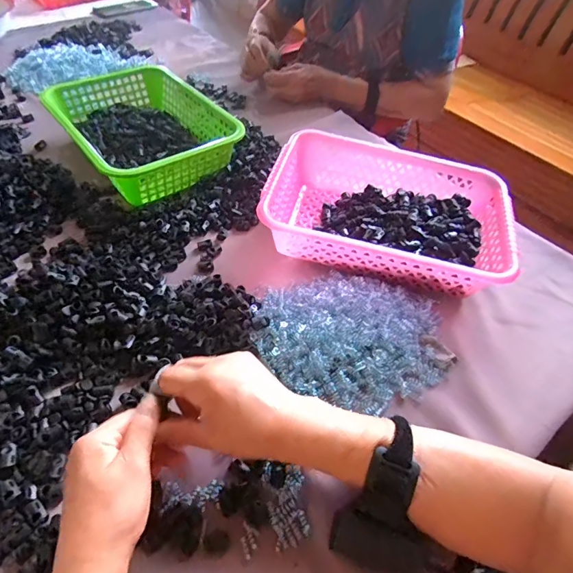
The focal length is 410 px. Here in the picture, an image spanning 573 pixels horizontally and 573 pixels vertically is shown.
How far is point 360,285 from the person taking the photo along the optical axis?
0.49 meters

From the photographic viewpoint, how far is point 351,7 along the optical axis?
87.6 centimetres

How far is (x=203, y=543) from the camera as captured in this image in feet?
1.06

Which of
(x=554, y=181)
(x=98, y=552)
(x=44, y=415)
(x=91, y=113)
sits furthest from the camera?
(x=554, y=181)

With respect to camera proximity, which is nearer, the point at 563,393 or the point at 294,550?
the point at 294,550

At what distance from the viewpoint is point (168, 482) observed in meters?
0.35

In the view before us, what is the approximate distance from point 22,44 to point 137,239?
81.9 cm

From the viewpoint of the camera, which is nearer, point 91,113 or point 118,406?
point 118,406

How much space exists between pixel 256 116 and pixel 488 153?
0.86 m

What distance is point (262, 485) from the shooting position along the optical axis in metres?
0.36

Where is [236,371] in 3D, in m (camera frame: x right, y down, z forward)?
(-0.041, 0.069, 0.333)

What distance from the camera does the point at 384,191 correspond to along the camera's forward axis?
0.63 metres

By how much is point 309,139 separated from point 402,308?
280mm

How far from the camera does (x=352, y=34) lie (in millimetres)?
901

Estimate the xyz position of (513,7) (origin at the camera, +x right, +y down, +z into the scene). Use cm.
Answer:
(100.9, -123.7, 180.6)

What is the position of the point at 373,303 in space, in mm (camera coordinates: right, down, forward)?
(102, 20, 475)

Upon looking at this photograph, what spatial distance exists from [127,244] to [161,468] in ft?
0.94

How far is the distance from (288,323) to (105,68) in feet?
2.62

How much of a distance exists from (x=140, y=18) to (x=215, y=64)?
0.36 metres

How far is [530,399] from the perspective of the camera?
43.8 cm

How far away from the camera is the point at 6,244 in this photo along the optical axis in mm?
520

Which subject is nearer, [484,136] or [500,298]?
[500,298]

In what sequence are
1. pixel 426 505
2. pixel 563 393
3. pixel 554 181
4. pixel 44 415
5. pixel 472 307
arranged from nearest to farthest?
1. pixel 426 505
2. pixel 44 415
3. pixel 563 393
4. pixel 472 307
5. pixel 554 181
